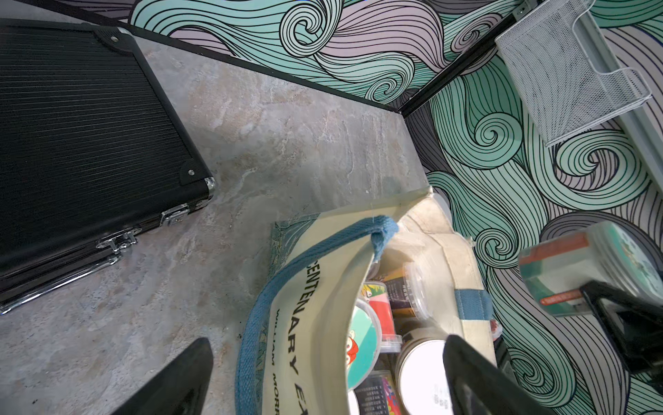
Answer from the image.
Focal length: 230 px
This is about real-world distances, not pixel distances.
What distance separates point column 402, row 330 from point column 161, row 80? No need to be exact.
About 47 cm.
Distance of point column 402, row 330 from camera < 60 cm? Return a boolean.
True
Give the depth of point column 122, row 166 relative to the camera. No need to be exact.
Maybe 23 cm.
